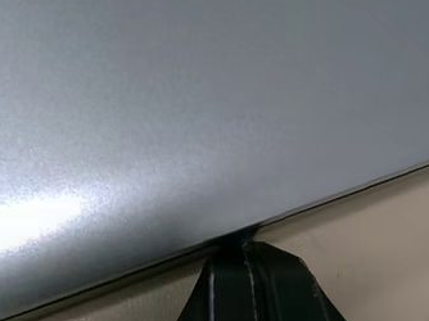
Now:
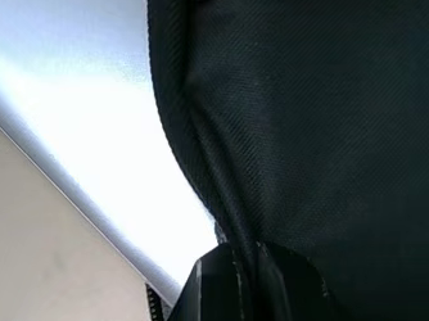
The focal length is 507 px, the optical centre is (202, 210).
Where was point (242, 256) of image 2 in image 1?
on the gripper
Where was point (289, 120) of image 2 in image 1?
out of view
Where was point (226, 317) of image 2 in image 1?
on the gripper
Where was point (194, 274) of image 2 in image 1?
on the gripper
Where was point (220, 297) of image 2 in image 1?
on the gripper
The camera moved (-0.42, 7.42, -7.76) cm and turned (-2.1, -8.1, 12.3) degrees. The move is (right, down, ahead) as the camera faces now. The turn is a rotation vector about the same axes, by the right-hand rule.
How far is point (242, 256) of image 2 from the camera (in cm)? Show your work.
Same point in image 1: it moves with the camera, so can't triangulate
Depth by eye ≈ 9.1 cm
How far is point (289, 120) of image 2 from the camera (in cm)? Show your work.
Same point in image 1: out of view, so can't triangulate
Depth by eye ≈ 9.8 cm
